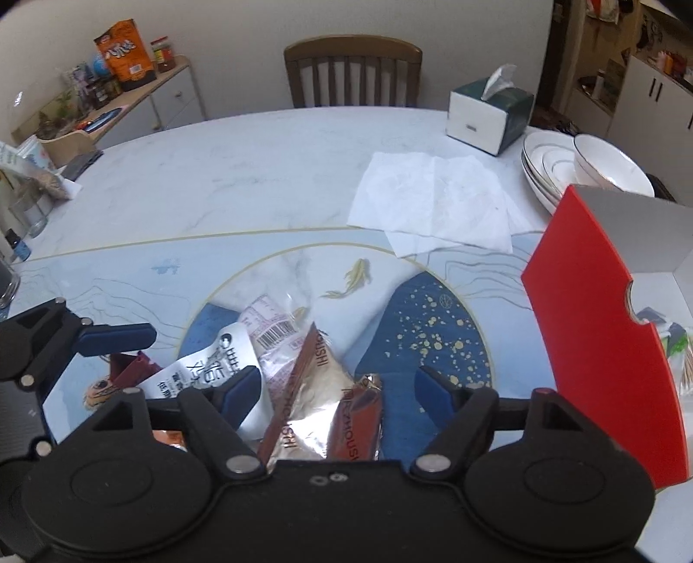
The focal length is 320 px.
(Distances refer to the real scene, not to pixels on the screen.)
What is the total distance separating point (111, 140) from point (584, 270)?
2.922 feet

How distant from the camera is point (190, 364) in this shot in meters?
0.182

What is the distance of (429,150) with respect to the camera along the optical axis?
1.271ft

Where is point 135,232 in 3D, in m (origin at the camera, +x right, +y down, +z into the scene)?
(-0.252, -0.079, 0.335)

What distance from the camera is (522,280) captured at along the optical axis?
10.30 inches

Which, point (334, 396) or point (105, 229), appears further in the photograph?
point (105, 229)

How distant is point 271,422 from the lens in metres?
0.152

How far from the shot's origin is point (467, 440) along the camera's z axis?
6.5cm

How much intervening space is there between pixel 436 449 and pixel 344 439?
0.344 ft

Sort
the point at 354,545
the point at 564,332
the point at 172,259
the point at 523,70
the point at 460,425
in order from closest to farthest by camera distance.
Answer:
the point at 354,545
the point at 460,425
the point at 564,332
the point at 172,259
the point at 523,70

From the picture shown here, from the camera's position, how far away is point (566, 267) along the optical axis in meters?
0.193

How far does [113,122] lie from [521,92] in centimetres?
86.6

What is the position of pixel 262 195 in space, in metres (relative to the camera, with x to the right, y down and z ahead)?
(-0.089, -0.114, 0.348)

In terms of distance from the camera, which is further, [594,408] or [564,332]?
[564,332]

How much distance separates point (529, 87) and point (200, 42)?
3.985 feet

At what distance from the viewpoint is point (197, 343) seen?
0.807 feet

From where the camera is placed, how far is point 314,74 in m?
0.922

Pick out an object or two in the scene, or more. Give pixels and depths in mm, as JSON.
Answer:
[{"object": "brown-edged packets", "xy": [321, 407], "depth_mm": 158}]
